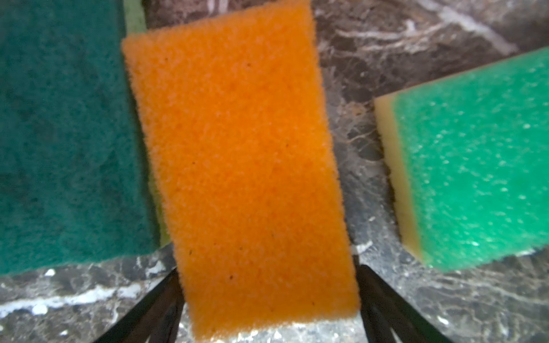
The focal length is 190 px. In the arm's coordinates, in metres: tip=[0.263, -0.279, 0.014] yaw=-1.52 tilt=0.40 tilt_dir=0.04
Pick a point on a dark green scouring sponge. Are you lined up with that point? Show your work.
Dark green scouring sponge: pixel (68, 133)
Where the gripper would land: (267, 277)
Error right in the picture ~ -0.076 m
Error up in the picture ~ 0.064 m
Picture right, in the arm's axes = (cos(yaw), sin(yaw)) = (cos(-1.52), sin(-1.52)) = (0.051, -0.999)
Picture up, in the arm's axes = (-sin(yaw), cos(yaw)) = (0.999, 0.051)
Move = error right * picture right + error up * picture up = -0.076 * (0.051, -0.999) + 0.064 * (0.999, 0.051) = (0.060, 0.079) m
New position = tip + move = (0.263, -0.279) + (0.060, 0.079) = (0.323, -0.200) m
Distance to move = sqrt(0.060**2 + 0.079**2) = 0.099 m
Lined up (within 0.02 m)? 0.099 >= 0.02, so no
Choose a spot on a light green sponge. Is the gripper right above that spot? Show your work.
Light green sponge: pixel (475, 166)
Where the gripper would land: (267, 277)
Error right in the picture ~ 0.077 m
Error up in the picture ~ 0.052 m
Picture right, in the arm's axes = (cos(yaw), sin(yaw)) = (cos(-1.52), sin(-1.52)) = (0.051, -0.999)
Picture up, in the arm's axes = (-sin(yaw), cos(yaw)) = (0.999, 0.051)
Move = error right * picture right + error up * picture up = 0.077 * (0.051, -0.999) + 0.052 * (0.999, 0.051) = (0.056, -0.074) m
New position = tip + move = (0.263, -0.279) + (0.056, -0.074) = (0.319, -0.353) m
Distance to move = sqrt(0.056**2 + (-0.074)**2) = 0.093 m
Lined up (within 0.02 m)? 0.093 >= 0.02, so no
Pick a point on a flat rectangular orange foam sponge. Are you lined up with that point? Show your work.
Flat rectangular orange foam sponge: pixel (237, 166)
Where the gripper would land: (267, 277)
Error right in the picture ~ -0.011 m
Error up in the picture ~ 0.052 m
Picture right, in the arm's axes = (cos(yaw), sin(yaw)) = (cos(-1.52), sin(-1.52)) = (0.051, -0.999)
Picture up, in the arm's axes = (-sin(yaw), cos(yaw)) = (0.999, 0.051)
Move = error right * picture right + error up * picture up = -0.011 * (0.051, -0.999) + 0.052 * (0.999, 0.051) = (0.051, 0.014) m
New position = tip + move = (0.263, -0.279) + (0.051, 0.014) = (0.314, -0.265) m
Distance to move = sqrt(0.051**2 + 0.014**2) = 0.053 m
Lined up (within 0.02 m)? 0.053 >= 0.02, so no
